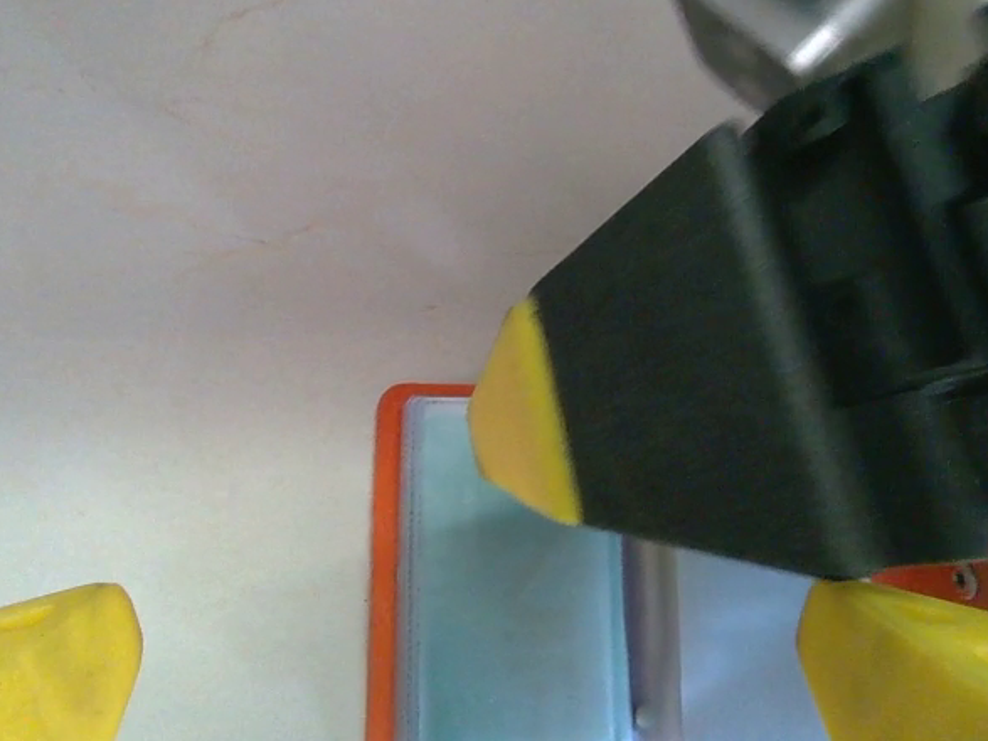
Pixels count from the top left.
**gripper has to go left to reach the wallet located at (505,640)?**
Nope

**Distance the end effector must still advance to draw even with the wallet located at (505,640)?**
2.2 inches

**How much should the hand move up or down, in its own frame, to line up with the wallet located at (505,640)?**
Down 2.6 inches

